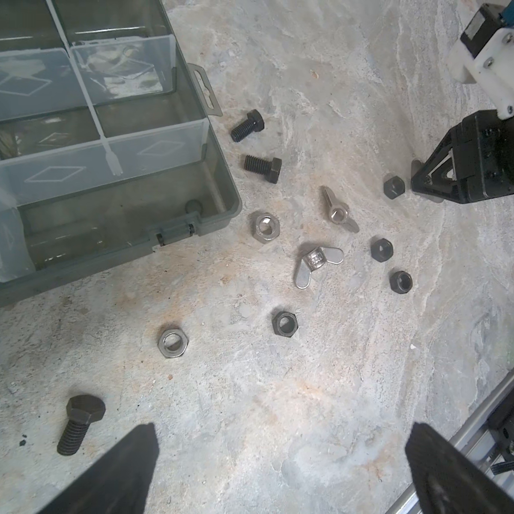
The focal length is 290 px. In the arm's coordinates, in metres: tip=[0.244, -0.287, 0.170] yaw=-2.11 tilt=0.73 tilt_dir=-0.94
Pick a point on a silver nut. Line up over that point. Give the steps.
Silver nut: at (267, 223)
Spot straight below the gripper: (217, 374)
Offset right in the picture: about 0.042 m
Offset up in the picture: about 0.129 m
Picture right, in the arm's axes = (cos(yaw), sin(yaw)) = (cos(-2.11), sin(-2.11)) = (-0.513, -0.858)
Picture up, in the arm's axes = (-sin(yaw), cos(yaw)) = (0.858, -0.513)
Move = offset right * picture right + offset up * picture up = 0.042 * (-0.513, -0.858) + 0.129 * (0.858, -0.513) = (0.089, -0.102) m
New position = tip + move = (0.244, -0.287) + (0.089, -0.102) = (0.333, -0.389) m
Distance to move = sqrt(0.089^2 + (-0.102)^2) = 0.135 m
Already lined up (within 0.02 m)? 0.135 >= 0.02, so no
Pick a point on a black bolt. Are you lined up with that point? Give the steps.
Black bolt: at (252, 125)
Spot straight below the gripper: (217, 374)
Offset right in the picture: about 0.023 m
Offset up in the picture: about 0.217 m
Picture right, in the arm's axes = (cos(yaw), sin(yaw)) = (cos(-2.11), sin(-2.11)) = (-0.513, -0.858)
Picture up, in the arm's axes = (-sin(yaw), cos(yaw)) = (0.858, -0.513)
Move = offset right * picture right + offset up * picture up = 0.023 * (-0.513, -0.858) + 0.217 * (0.858, -0.513) = (0.174, -0.131) m
New position = tip + move = (0.244, -0.287) + (0.174, -0.131) = (0.418, -0.418) m
Distance to move = sqrt(0.174^2 + (-0.131)^2) = 0.218 m
Lined up (within 0.02 m)? 0.218 >= 0.02, so no
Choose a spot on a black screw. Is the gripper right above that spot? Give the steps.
Black screw: at (87, 407)
Spot straight below the gripper: (217, 374)
Offset right in the picture: about -0.090 m
Offset up in the picture: about -0.014 m
Picture right, in the arm's axes = (cos(yaw), sin(yaw)) = (cos(-2.11), sin(-2.11)) = (-0.513, -0.858)
Picture up, in the arm's axes = (-sin(yaw), cos(yaw)) = (0.858, -0.513)
Move = offset right * picture right + offset up * picture up = -0.090 * (-0.513, -0.858) + (-0.014) * (0.858, -0.513) = (0.034, 0.084) m
New position = tip + move = (0.244, -0.287) + (0.034, 0.084) = (0.278, -0.203) m
Distance to move = sqrt(0.034^2 + 0.084^2) = 0.091 m
Lined up (within 0.02 m)? 0.091 >= 0.02, so no
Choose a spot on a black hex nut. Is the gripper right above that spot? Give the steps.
Black hex nut: at (381, 249)
Spot straight below the gripper: (217, 374)
Offset right in the picture: about 0.169 m
Offset up in the picture: about 0.114 m
Picture right, in the arm's axes = (cos(yaw), sin(yaw)) = (cos(-2.11), sin(-2.11)) = (-0.513, -0.858)
Picture up, in the arm's axes = (-sin(yaw), cos(yaw)) = (0.858, -0.513)
Move = offset right * picture right + offset up * picture up = 0.169 * (-0.513, -0.858) + 0.114 * (0.858, -0.513) = (0.011, -0.203) m
New position = tip + move = (0.244, -0.287) + (0.011, -0.203) = (0.255, -0.490) m
Distance to move = sqrt(0.011^2 + (-0.203)^2) = 0.203 m
Lined up (within 0.02 m)? 0.203 >= 0.02, so no
